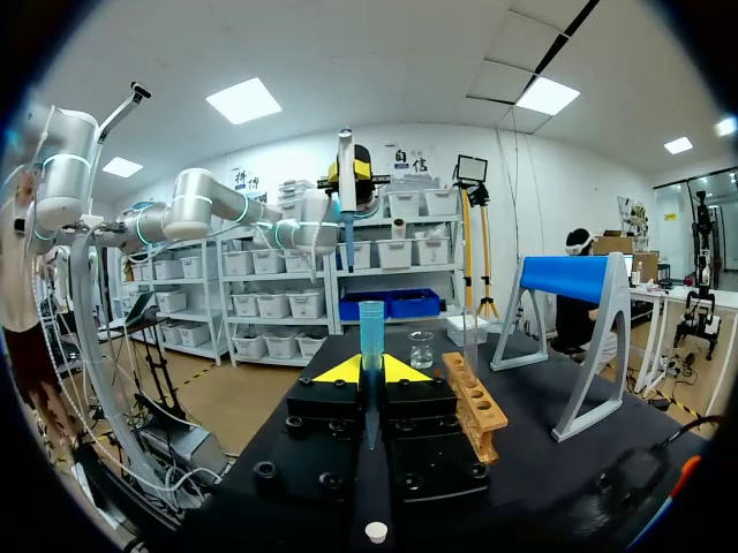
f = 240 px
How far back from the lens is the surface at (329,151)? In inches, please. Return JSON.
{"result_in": 100.7}
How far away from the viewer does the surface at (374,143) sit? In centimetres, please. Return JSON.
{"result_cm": 252.7}
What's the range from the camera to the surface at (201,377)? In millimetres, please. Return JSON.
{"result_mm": 1795}
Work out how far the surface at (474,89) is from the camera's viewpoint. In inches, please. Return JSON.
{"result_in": 68.4}
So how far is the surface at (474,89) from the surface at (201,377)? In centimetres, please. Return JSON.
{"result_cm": 391.4}
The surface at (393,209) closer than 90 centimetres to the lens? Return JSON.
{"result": false}
